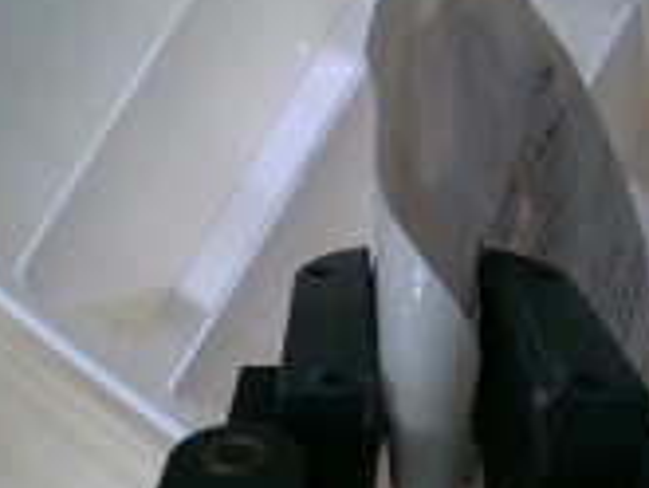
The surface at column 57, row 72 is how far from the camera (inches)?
9.2 in

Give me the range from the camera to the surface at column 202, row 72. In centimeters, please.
23.1 cm

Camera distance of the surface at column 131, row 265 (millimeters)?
245 mm

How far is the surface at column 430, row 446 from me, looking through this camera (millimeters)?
83 mm

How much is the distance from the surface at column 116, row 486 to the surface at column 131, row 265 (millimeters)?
70 mm

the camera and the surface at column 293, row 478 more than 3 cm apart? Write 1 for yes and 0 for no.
1

